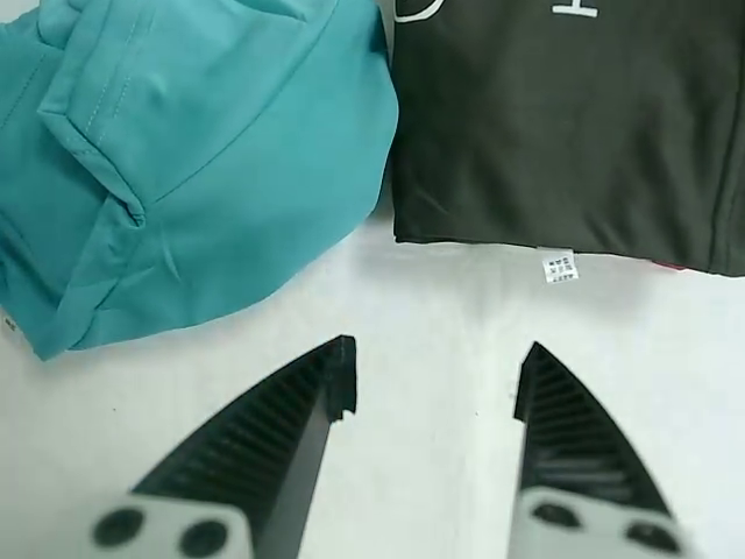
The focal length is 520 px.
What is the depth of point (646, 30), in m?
0.21
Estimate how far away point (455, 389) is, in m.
0.26
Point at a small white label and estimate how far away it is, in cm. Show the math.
Position in the image: (561, 268)
Edges: (556, 251), (563, 282)
Size in the image = sqrt((563 - 556)^2 + (282 - 251)^2) = 32 px
Physical size ≈ 1.3 cm
Depth = focal length * physical size / size in the image = 520 * 1.3 / 32 = 21.1 cm
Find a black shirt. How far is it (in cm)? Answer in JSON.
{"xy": [559, 129], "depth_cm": 21.7}
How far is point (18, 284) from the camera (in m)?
0.24
